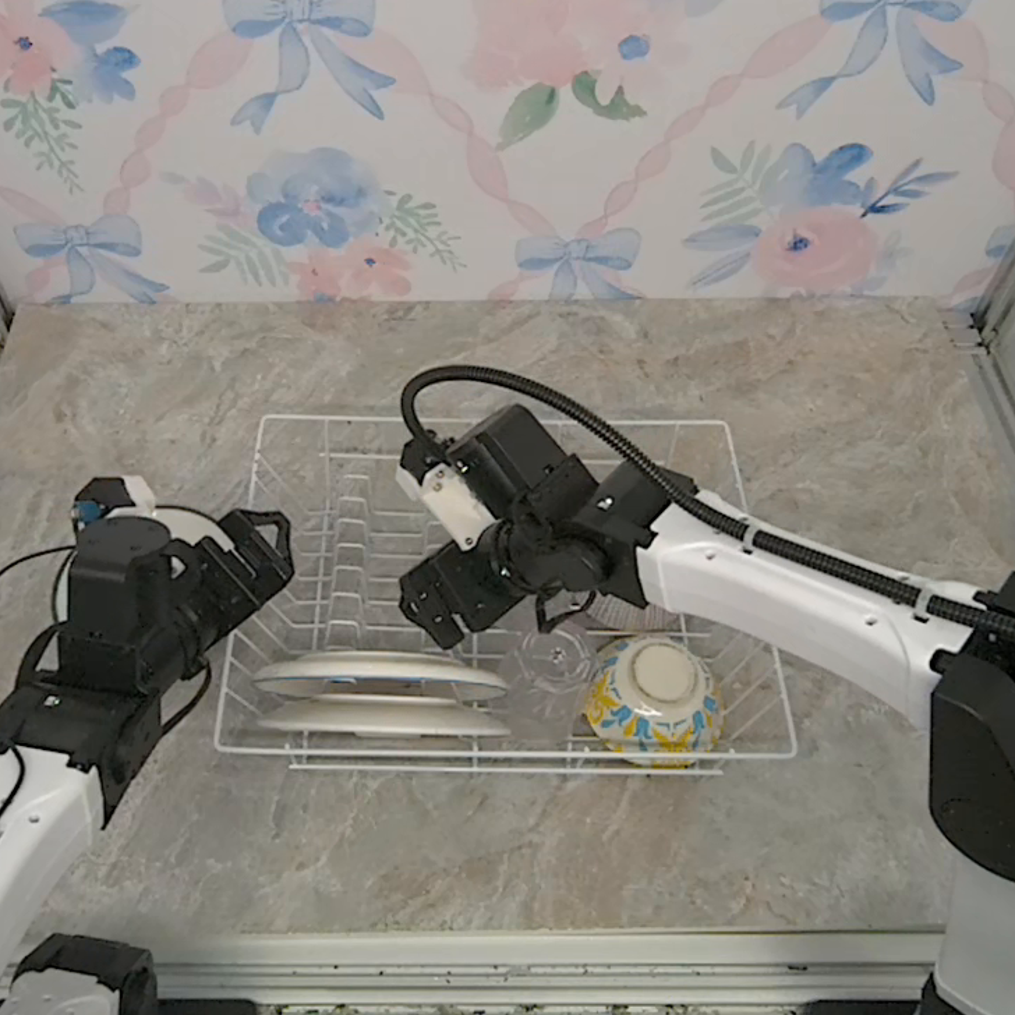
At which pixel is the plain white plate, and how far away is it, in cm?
(385, 711), 93.0 cm
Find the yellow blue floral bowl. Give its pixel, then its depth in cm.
(651, 701), 85.1 cm
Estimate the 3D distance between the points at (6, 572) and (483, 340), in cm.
63.9
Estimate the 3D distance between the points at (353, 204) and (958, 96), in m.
0.625
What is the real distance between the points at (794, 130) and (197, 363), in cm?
68.7
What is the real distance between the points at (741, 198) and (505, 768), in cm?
65.6
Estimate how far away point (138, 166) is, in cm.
110.5
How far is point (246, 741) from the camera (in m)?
0.904
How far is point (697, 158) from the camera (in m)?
1.095
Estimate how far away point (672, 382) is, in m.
1.165
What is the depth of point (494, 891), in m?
0.833
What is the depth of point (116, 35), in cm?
99.7
